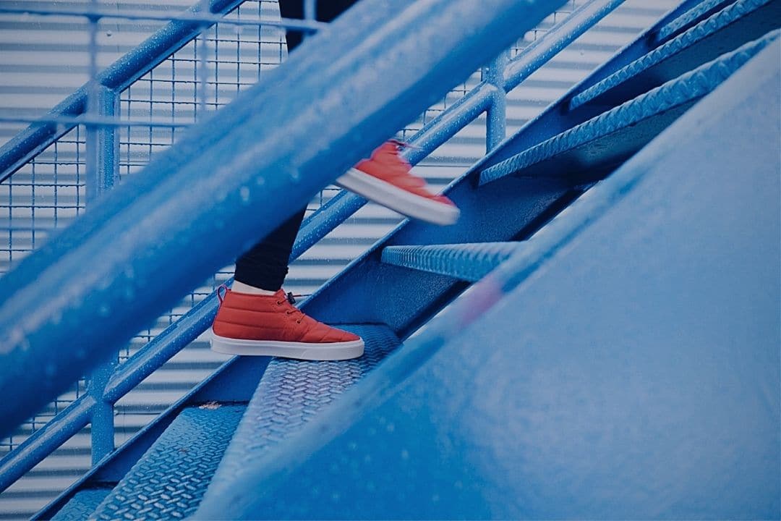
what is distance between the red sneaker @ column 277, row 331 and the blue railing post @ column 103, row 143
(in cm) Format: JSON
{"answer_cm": 71}
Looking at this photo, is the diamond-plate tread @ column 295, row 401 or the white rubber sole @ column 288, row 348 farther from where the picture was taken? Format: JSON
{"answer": "white rubber sole"}
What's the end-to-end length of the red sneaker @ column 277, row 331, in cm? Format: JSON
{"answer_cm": 26}
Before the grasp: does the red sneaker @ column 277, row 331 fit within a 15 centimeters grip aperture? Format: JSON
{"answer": true}
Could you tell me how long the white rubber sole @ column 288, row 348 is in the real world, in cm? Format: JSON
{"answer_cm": 26}
